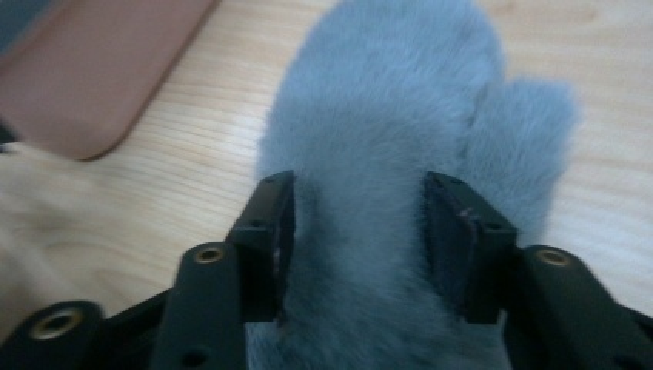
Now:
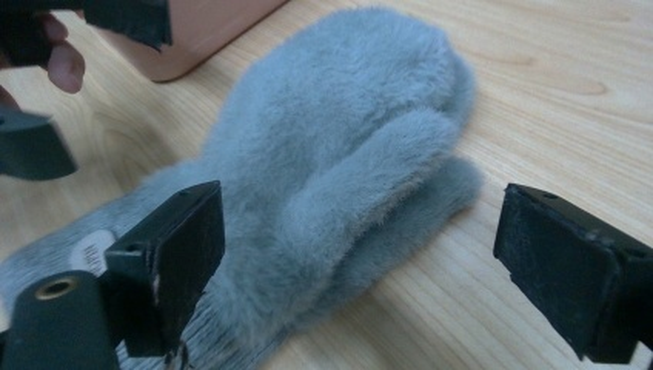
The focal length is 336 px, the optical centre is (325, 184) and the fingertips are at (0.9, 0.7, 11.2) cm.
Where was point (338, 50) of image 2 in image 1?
[383, 47]
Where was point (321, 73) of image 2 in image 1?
[385, 81]
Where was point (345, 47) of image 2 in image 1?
[388, 41]
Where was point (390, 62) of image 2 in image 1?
[447, 44]
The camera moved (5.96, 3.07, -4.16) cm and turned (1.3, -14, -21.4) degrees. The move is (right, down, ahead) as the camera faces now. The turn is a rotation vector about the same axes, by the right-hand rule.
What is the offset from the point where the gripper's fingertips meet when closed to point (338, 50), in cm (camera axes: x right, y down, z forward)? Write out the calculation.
Match in image 1: (383, 47)
Lens distortion: small
With the camera's turn undone = (383, 47) rotated by (-1.3, 14, 21.4) degrees = (521, 92)
Disparity in x = 521 − 338 = 183 px
Pixels from centre = 521 − 325 = 196 px
Depth = (focal length × move right − pixels from centre × move ahead) ÷ disparity = (336 × 5.96 − 196 × (-4.16)) ÷ 183 = (2002.56 − (-815.36)) ÷ 183 = 2817.92 ÷ 183 = 15.4 cm
Right of the camera = (x − centre x) × depth ÷ focal length = (338 − 325) × 15.4 ÷ 336 = 0.6 cm
Down from the camera = (y − centre y) × depth ÷ focal length = (50 − 184) × 15.4 ÷ 336 = -6.1 cm
From the fingertips = (right, down, depth) − fingertips = (0.6, -6.1, 15.4) − (0.9, 0.7, 11.2) = (-0.3, -6.8, 4.2) cm
If I closed now, would that point be between the fingertips? no
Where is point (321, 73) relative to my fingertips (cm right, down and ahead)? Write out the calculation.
Match in image 1: (385, 81)
Lens distortion: small
With the camera's turn undone = (385, 81) rotated by (-1.3, 14, 21.4) degrees = (509, 128)
Disparity in x = 509 − 321 = 188 px
Pixels from centre = 509 − 325 = 184 px
Depth = (focal length × move right − pixels from centre × move ahead) ÷ disparity = (336 × 5.96 − 184 × (-4.16)) ÷ 188 = (2002.56 − (-765.44)) ÷ 188 = 2768 ÷ 188 = 14.7 cm
Right of the camera = (x − centre x) × depth ÷ focal length = (321 − 325) × 14.7 ÷ 336 = -0.2 cm
Down from the camera = (y − centre y) × depth ÷ focal length = (73 − 184) × 14.7 ÷ 336 = -4.9 cm
From the fingertips = (right, down, depth) − fingertips = (-0.2, -4.9, 14.7) − (0.9, 0.7, 11.2) = (-1.1, -5.6, 3.5) cm
If I closed now, would that point be between the fingertips? no
